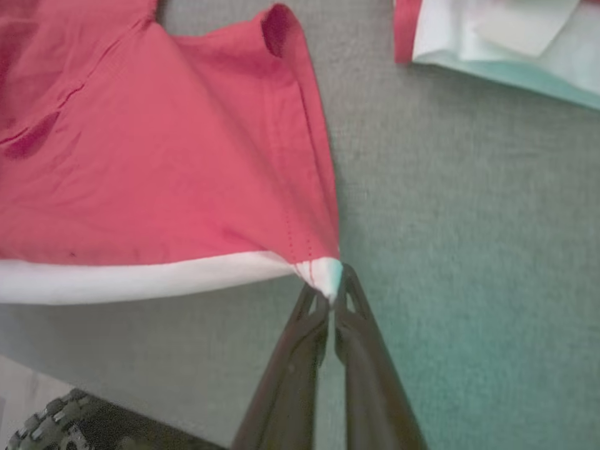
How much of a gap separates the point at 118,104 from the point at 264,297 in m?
0.16

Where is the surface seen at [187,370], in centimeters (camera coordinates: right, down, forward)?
(-6.6, 8.6, 18.1)

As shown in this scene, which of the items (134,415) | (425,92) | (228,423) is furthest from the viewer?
(134,415)

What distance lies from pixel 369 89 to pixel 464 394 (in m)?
0.15

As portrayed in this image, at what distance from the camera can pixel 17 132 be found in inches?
9.69

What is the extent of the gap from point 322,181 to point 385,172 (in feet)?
0.10

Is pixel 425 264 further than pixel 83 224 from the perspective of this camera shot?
No

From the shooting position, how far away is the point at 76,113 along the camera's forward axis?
0.759ft

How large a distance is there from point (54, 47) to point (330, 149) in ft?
0.76

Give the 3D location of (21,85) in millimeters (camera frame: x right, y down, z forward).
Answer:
(-211, -106, 251)

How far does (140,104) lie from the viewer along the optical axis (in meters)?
0.21

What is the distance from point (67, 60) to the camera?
0.24 m

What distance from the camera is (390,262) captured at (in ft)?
0.46

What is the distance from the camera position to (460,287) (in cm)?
12.7

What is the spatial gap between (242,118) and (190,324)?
120 millimetres

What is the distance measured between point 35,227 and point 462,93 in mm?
254

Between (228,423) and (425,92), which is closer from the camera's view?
(425,92)

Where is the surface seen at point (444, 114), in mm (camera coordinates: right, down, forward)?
(66, -51, 139)

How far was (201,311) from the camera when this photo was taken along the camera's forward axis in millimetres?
178

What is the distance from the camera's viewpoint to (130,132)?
0.21 metres

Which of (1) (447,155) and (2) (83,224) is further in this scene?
(2) (83,224)

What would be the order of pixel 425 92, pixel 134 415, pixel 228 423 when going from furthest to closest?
pixel 134 415, pixel 228 423, pixel 425 92

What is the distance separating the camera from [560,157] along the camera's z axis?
0.392 ft
